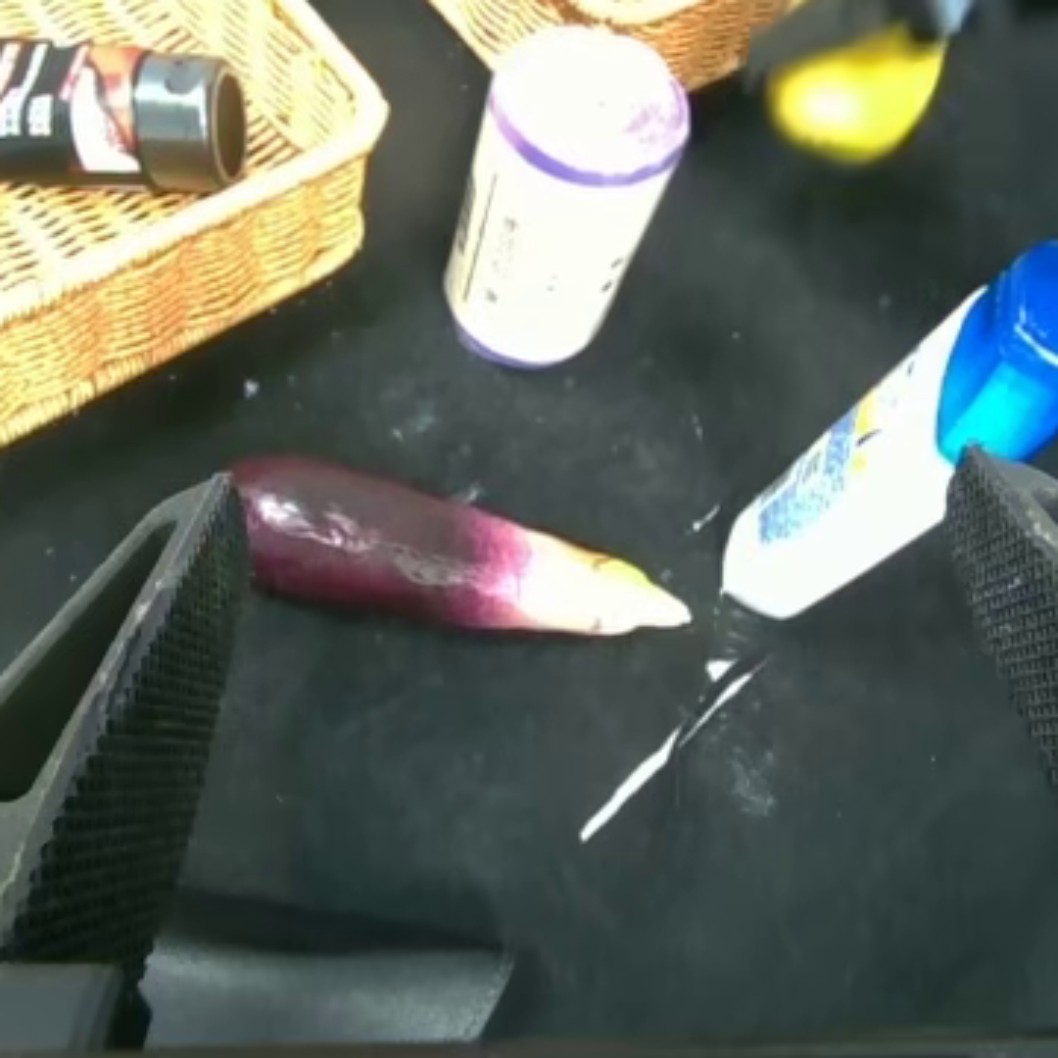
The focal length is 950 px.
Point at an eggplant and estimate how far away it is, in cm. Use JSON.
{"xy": [371, 545], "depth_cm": 30.2}
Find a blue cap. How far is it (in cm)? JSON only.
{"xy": [1038, 354], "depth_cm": 22.5}
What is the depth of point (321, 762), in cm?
30.5
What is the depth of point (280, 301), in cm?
37.2
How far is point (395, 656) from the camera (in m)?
0.325
